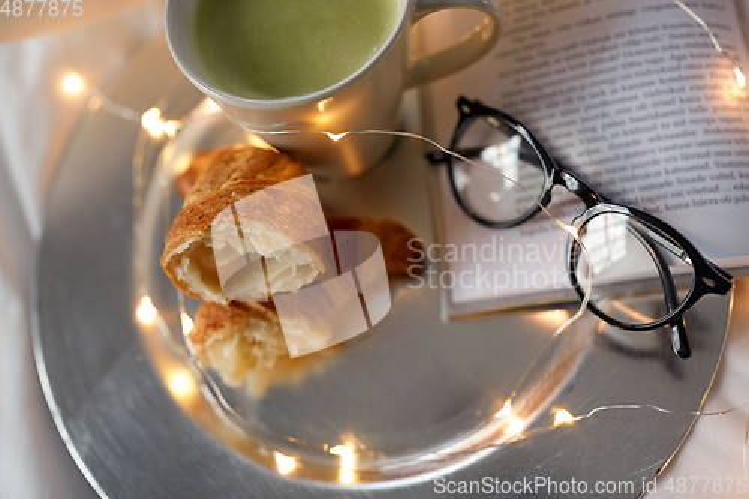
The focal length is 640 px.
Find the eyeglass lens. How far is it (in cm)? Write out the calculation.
Location: (498, 171)
Opposite edges: (477, 119), (516, 219)
Size in the image = √((516 − 477)² + (219 − 119)²) = 107 px
Actual size ≈ 5.1 cm
Distance from the camera = focal length × actual size ÷ size in the image = 640 × 5.1 ÷ 107 = 30.5 cm
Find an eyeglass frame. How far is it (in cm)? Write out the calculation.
Location: (592, 210)
Opposite edges: (457, 126), (697, 300)
Size in the image = √((697 − 457)² + (300 − 126)²) = 296 px
Actual size ≈ 13.0 cm
Distance from the camera = focal length × actual size ÷ size in the image = 640 × 13.0 ÷ 296 = 28.1 cm
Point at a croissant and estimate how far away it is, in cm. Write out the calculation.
Location: (262, 325)
Opposite edges: (205, 361), (406, 230)
Size in the image = √((406 − 205)² + (361 − 230)²) = 240 px
Actual size ≈ 10.7 cm
Distance from the camera = focal length × actual size ÷ size in the image = 640 × 10.7 ÷ 240 = 28.5 cm
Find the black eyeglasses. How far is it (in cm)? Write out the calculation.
Location: (601, 227)
Opposite edges: (454, 134), (691, 304)
Size in the image = √((691 − 454)² + (304 − 134)²) = 292 px
Actual size ≈ 13.0 cm
Distance from the camera = focal length × actual size ÷ size in the image = 640 × 13.0 ÷ 292 = 28.5 cm
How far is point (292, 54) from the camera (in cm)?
26.0
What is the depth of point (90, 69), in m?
0.37
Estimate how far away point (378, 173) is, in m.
0.32
